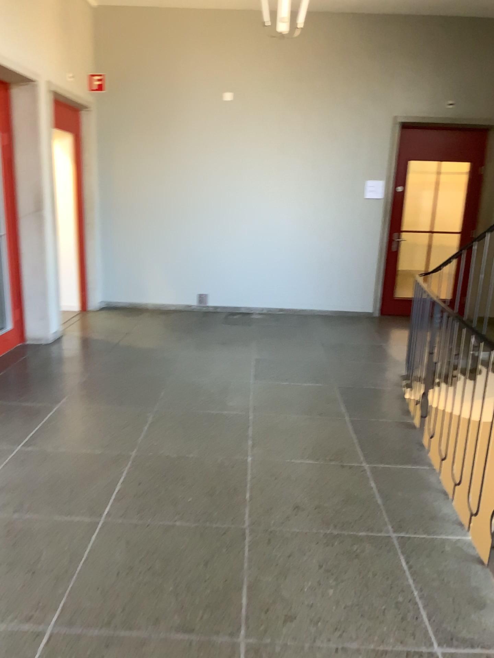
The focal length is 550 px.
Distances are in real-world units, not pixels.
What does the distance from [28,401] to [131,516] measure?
1647 millimetres

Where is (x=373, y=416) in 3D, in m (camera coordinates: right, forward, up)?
(0.89, 3.85, -0.67)

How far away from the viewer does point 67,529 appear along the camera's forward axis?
8.12 feet

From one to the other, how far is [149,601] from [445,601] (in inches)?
45.0

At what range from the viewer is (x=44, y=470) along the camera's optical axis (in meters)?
2.96

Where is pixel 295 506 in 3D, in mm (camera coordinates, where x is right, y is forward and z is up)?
(249, 2734, -922)

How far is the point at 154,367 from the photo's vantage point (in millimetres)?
4680

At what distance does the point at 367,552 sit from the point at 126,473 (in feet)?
4.37

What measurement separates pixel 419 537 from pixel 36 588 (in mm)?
1659

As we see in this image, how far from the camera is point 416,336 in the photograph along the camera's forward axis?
139 inches

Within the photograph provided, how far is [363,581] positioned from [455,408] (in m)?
1.30

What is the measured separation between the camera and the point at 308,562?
2.32 meters

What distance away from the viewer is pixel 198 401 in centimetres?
401

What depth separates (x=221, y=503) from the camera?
273cm

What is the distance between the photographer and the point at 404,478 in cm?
303

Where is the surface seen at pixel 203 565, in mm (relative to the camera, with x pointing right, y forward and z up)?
(-178, 2281, -1016)

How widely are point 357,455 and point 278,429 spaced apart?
57 cm

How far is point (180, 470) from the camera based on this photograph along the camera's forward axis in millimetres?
3029
